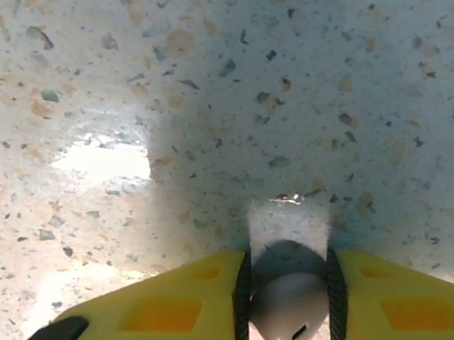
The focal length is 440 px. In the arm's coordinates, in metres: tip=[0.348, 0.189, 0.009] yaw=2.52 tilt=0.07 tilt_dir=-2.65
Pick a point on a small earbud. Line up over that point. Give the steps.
Small earbud: at (289, 309)
Spot straight below the gripper: (288, 270)
Error right in the picture ≈ 0.000 m
Error up in the picture ≈ -0.004 m
Picture right, in the arm's axes = (cos(yaw), sin(yaw)) = (cos(2.52), sin(2.52)) = (-0.813, 0.582)
Picture up, in the arm's axes = (-sin(yaw), cos(yaw)) = (-0.582, -0.813)
Move = error right · picture right + error up · picture up = 0.000 · (-0.813, 0.582) + (-0.004) · (-0.582, -0.813) = (0.002, 0.003) m
Goal = tip + move = (0.348, 0.189) + (0.002, 0.003) = (0.350, 0.192) m
Distance to move = √(0.002² + 0.003²) = 0.004 m
Lined up to begin with (within 0.02 m)? 0.004 < 0.02, so yes
